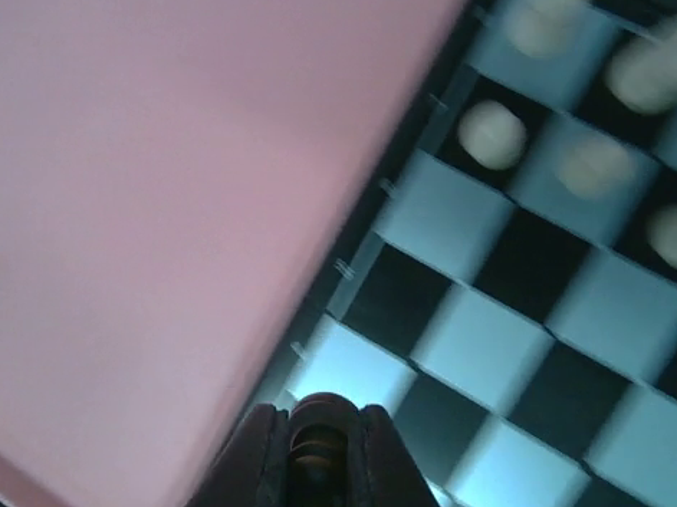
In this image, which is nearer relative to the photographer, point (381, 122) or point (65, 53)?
point (381, 122)

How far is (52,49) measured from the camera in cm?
22.5

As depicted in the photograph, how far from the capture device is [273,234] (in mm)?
211

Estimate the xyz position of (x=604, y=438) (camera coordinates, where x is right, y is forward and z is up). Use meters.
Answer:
(0.084, 0.183, -0.059)

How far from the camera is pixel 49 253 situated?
22.9 cm

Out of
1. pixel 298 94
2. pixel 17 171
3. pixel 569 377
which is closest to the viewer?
pixel 569 377

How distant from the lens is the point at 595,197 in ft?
0.586

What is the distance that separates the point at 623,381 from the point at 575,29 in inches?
4.39

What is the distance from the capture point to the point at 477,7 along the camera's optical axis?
18.4 cm

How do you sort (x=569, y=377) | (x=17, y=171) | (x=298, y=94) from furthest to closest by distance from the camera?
1. (x=17, y=171)
2. (x=298, y=94)
3. (x=569, y=377)

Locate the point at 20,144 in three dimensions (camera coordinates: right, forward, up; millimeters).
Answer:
(-134, 229, 46)

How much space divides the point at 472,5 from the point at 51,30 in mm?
168

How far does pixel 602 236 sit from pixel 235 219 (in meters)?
0.127

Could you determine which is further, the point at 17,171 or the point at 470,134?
the point at 17,171

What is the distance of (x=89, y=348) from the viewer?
228 mm

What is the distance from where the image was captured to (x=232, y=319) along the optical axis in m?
0.215

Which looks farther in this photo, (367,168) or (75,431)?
(75,431)

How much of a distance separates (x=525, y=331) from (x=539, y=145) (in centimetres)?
6.0

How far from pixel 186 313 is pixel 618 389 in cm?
15.4

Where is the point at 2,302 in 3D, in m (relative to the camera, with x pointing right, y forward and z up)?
(-0.144, 0.234, -0.021)

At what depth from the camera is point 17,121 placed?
22.9 centimetres

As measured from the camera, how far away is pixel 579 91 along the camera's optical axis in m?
0.179
